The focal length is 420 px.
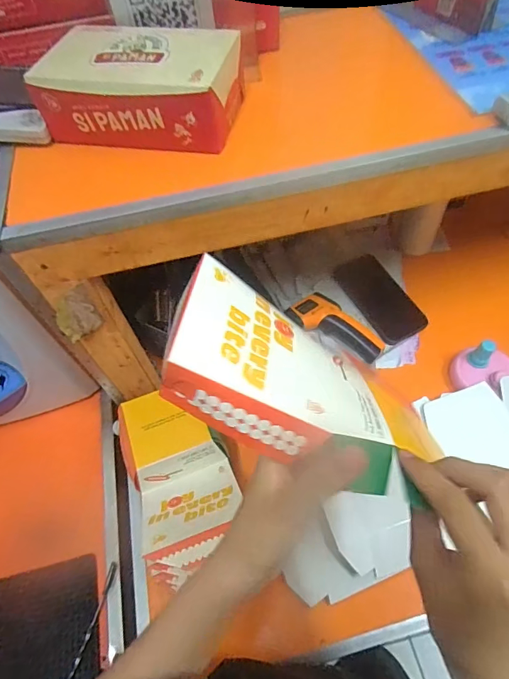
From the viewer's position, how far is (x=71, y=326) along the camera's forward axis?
441 mm

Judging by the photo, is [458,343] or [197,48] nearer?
[197,48]

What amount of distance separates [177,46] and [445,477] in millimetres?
413

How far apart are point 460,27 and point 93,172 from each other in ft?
1.512

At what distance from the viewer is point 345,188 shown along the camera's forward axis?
1.294ft

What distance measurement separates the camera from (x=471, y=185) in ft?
1.370

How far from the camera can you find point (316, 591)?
1.613ft

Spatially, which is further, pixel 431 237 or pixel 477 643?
pixel 431 237

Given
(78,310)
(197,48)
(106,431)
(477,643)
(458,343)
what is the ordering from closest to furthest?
(477,643) < (197,48) < (78,310) < (106,431) < (458,343)

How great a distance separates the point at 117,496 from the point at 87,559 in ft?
0.317

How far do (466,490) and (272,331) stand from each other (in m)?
0.146

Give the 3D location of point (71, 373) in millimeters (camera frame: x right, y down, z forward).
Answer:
(-267, 50, 615)

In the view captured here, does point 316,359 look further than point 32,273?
No

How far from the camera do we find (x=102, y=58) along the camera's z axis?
0.388 m

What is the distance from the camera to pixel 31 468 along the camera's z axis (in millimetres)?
637

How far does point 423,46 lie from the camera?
0.489m

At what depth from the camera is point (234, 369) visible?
0.798 feet

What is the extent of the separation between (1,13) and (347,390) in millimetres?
509

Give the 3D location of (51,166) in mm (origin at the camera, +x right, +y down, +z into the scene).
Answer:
(-200, -171, 416)

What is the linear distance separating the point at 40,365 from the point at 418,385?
0.538 meters

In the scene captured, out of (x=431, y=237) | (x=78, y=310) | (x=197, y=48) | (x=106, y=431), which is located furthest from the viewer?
(x=431, y=237)

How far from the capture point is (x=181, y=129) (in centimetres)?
38.1

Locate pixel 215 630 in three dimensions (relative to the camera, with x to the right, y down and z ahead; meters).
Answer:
(-0.024, 0.178, 0.258)
